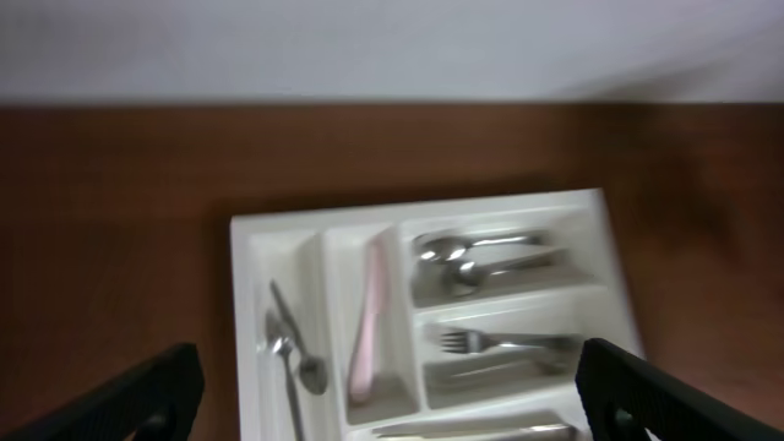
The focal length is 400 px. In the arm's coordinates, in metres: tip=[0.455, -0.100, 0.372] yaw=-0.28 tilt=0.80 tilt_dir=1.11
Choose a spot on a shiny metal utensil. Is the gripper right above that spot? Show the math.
Shiny metal utensil: pixel (314, 380)
Spot straight below the gripper: (331, 357)
Error right in the picture ~ -0.017 m
Error up in the picture ~ -0.024 m
Picture right, in the arm's axes = (cos(yaw), sin(yaw)) = (cos(-0.28), sin(-0.28)) = (0.961, -0.276)
Picture up, in the arm's axes = (-sin(yaw), cos(yaw)) = (0.276, 0.961)
Move = error right * picture right + error up * picture up = -0.017 * (0.961, -0.276) + (-0.024) * (0.276, 0.961) = (-0.023, -0.018) m
Goal = tip + move = (0.455, -0.100) + (-0.023, -0.018) = (0.432, -0.118) m
Distance to move = sqrt((-0.023)**2 + (-0.018)**2) = 0.029 m
Lined up (within 0.02 m)? 0.029 >= 0.02, so no
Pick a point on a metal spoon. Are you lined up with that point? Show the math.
Metal spoon: pixel (442, 250)
Spot straight below the gripper: (331, 357)
Error right in the picture ~ 0.132 m
Error up in the picture ~ 0.130 m
Picture right, in the arm's axes = (cos(yaw), sin(yaw)) = (cos(-0.28), sin(-0.28)) = (0.961, -0.276)
Picture up, in the arm's axes = (-sin(yaw), cos(yaw)) = (0.276, 0.961)
Move = error right * picture right + error up * picture up = 0.132 * (0.961, -0.276) + 0.130 * (0.276, 0.961) = (0.163, 0.088) m
Goal = tip + move = (0.455, -0.100) + (0.163, 0.088) = (0.618, -0.012) m
Distance to move = sqrt(0.163**2 + 0.088**2) = 0.185 m
Lined up (within 0.02 m)? 0.185 >= 0.02, so no
